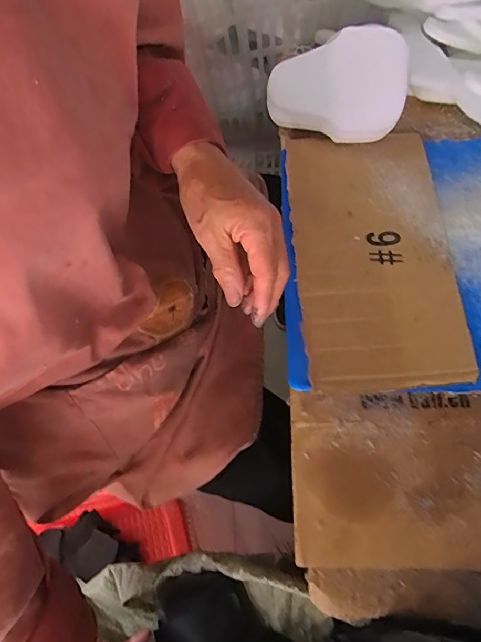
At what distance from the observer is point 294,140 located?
1.616 ft

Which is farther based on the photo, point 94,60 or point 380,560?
point 380,560

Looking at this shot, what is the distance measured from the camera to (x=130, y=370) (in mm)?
410

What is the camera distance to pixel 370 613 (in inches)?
14.29

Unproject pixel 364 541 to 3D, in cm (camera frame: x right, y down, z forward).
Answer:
(11.0, 19.6, 37.4)

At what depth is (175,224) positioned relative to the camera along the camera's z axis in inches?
17.62

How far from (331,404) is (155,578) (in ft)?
0.936

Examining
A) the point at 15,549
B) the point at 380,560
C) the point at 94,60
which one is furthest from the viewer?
the point at 380,560

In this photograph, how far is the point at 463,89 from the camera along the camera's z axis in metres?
0.473

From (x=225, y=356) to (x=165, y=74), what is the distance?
29.6 cm

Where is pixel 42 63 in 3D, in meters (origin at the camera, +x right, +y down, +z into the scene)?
(-0.097, -0.127, 0.208)

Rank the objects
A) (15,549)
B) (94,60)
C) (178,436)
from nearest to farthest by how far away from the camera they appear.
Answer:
(94,60), (15,549), (178,436)

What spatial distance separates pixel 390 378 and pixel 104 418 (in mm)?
283

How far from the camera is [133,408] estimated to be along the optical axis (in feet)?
1.407

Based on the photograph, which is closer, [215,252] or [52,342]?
[52,342]

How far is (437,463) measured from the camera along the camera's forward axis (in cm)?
39.0

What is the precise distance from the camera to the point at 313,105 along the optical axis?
0.460m

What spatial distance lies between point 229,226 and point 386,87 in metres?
0.261

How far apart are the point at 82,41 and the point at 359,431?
0.369m

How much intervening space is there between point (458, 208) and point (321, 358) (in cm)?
23.2

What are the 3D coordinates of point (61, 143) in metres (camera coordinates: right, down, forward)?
(-0.091, -0.090, 0.214)

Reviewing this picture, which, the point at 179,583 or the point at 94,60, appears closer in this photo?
the point at 94,60

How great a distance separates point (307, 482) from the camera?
392mm
